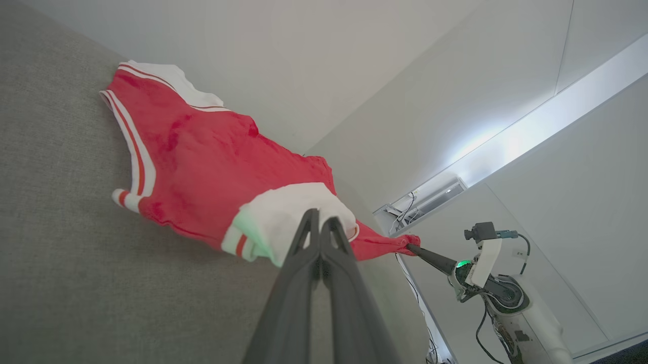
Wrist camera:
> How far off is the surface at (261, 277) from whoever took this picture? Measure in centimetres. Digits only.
25.7
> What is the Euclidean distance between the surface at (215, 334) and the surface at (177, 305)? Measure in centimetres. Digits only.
3.9
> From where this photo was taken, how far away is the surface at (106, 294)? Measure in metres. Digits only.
0.154
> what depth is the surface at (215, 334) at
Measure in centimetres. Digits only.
19.5
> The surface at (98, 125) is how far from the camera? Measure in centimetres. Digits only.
21.2
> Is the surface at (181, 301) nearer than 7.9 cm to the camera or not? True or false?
false
